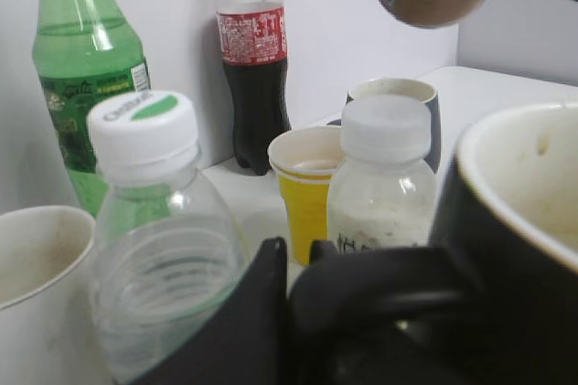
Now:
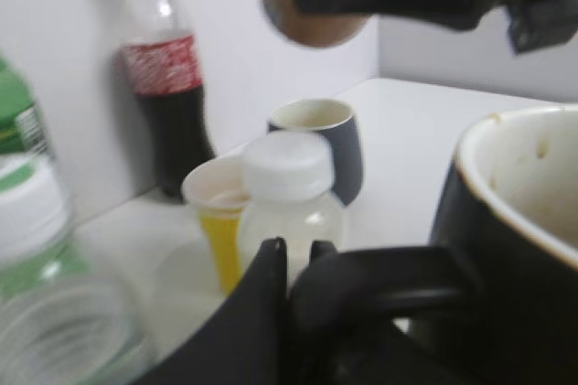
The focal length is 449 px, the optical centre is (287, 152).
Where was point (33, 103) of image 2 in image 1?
[143, 60]
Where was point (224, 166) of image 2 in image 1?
[307, 135]
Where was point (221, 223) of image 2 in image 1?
[302, 190]
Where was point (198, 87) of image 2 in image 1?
[284, 59]
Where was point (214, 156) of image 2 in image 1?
[291, 129]
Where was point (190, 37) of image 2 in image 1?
[280, 10]
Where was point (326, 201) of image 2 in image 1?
[420, 167]
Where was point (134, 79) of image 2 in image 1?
[225, 48]
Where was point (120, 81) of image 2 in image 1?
[209, 50]
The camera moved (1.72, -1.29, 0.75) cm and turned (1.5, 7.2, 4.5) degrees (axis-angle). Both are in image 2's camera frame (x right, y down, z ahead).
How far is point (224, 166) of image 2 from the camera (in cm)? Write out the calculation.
Match in image 1: (307, 135)
Lens distortion: small
With the camera's turn undone = (307, 135) rotated by (-1.5, -7.2, -4.5) degrees = (250, 147)
Disparity in x = 250 - 224 = 26 px
Pixels from centre = 250 - 287 = -37 px
Depth = (focal length * move right - pixels from centre * move ahead) / disparity = (449 * 1.72 - (-37) * 0.75) / 26 = (772.28 - (-27.75)) / 26 = 800.03 / 26 = 30.8 cm
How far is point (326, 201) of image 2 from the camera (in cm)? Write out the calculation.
Match in image 1: (420, 167)
Lens distortion: small
With the camera's turn undone = (420, 167) rotated by (-1.5, -7.2, -4.5) degrees = (362, 170)
Disparity in x = 362 - 326 = 36 px
Pixels from centre = 362 - 287 = 75 px
Depth = (focal length * move right - pixels from centre * move ahead) / disparity = (449 * 1.72 - 75 * 0.75) / 36 = (772.28 - 56.25) / 36 = 716.03 / 36 = 19.9 cm
